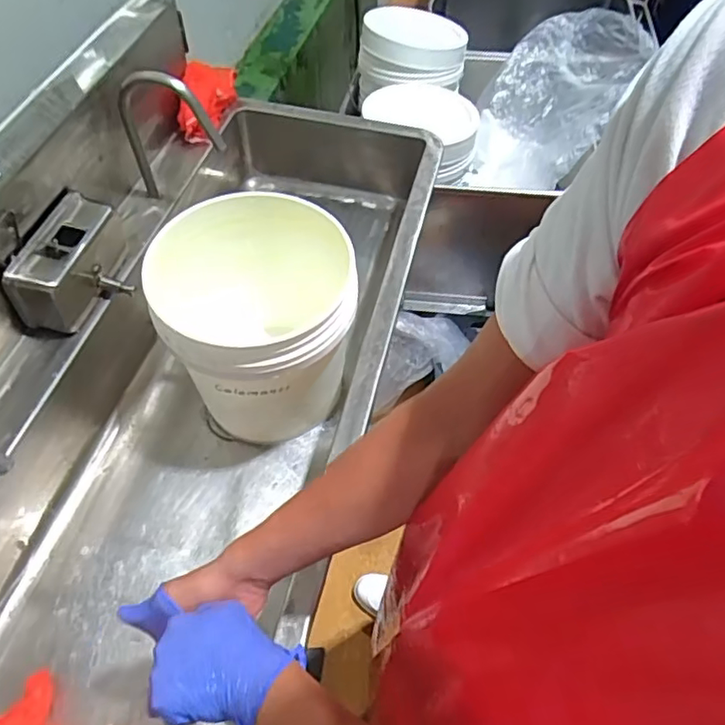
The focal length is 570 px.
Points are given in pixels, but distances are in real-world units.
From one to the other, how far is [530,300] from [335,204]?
1.101m

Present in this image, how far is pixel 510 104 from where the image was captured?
5.396ft

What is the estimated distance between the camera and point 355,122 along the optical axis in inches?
49.25

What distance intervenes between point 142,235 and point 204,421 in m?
0.349

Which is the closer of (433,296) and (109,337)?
(109,337)

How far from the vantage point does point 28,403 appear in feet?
2.638

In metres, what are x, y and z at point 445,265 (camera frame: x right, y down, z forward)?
(0.253, -0.296, 1.720)

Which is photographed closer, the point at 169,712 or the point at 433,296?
the point at 169,712

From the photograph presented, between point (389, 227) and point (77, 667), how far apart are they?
3.337 ft

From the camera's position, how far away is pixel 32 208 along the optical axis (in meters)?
0.833

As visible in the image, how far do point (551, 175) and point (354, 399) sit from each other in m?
0.974

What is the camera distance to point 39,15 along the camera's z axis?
1.063 metres

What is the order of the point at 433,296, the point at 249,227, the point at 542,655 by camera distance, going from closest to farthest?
the point at 542,655
the point at 249,227
the point at 433,296

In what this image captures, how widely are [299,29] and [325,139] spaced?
0.791 metres

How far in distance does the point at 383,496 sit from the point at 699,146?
346 mm

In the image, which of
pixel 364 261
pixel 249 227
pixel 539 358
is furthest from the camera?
pixel 364 261

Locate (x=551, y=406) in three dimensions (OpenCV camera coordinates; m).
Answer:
(0.103, 0.024, 0.308)

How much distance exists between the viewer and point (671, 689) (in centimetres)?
23.4

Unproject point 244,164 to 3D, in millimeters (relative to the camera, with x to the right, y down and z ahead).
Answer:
(-284, -476, 1361)

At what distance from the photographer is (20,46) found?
109.4 centimetres

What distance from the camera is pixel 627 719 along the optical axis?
0.832 ft

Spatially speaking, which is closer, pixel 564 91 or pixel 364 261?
pixel 364 261

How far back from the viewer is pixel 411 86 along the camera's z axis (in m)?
1.561
